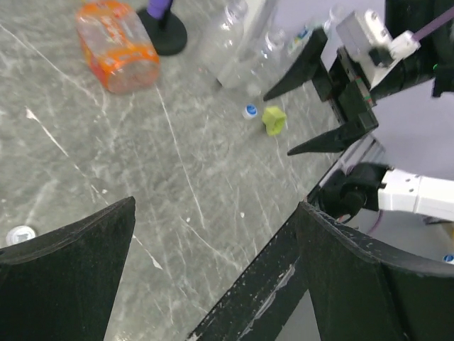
Prompt: Does the orange bottle appear on the left or right relative to the tool tip? Answer in a sentence.
Response: In this image, the orange bottle sits on the gripper's left.

Prompt: how far to the white cap at (21, 234) from the fingertips
Reply in plain English.
Response: Straight-line range from the fingertips to the white cap at (21, 234): 14.1 inches.

Prompt: In the approach direction, what's the distance between the fingertips and the orange bottle? Answer in a sentence.
Response: The axial distance from the jaws to the orange bottle is 13.1 inches.

